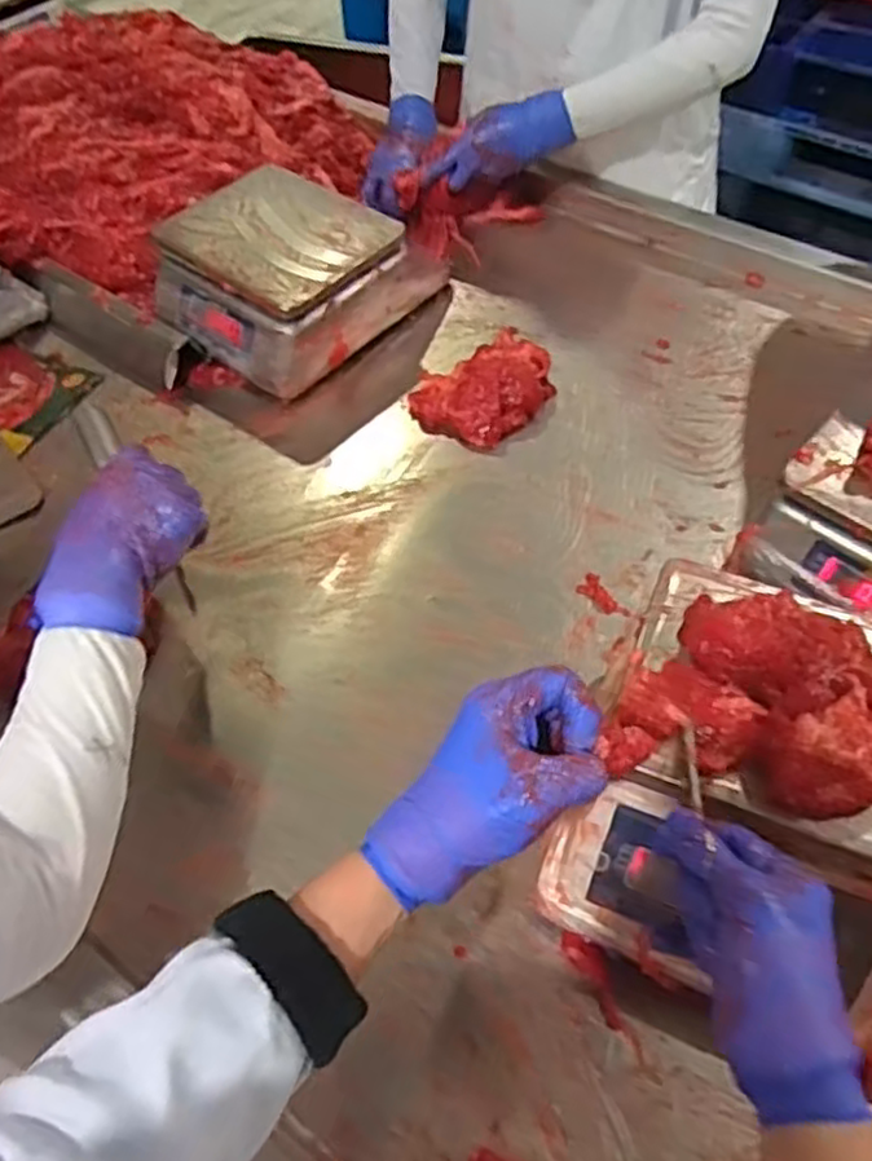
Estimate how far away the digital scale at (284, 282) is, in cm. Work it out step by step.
Edges: (210, 358), (395, 219)
Real size ≈ 26.1 cm
Size in the image = √((395 − 210)² + (358 − 219)²) = 231 px
Focal length ≈ 870 px
Depth = focal length × real size / size in the image = 870 × 26.1 / 231 = 98.3 cm
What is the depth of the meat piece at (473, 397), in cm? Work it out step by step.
Edges: (422, 430), (548, 353)
Real size ≈ 15.7 cm
Size in the image = √((548 − 422)² + (430 − 353)²) = 148 px
Depth = focal length × real size / size in the image = 870 × 15.7 / 148 = 92.3 cm
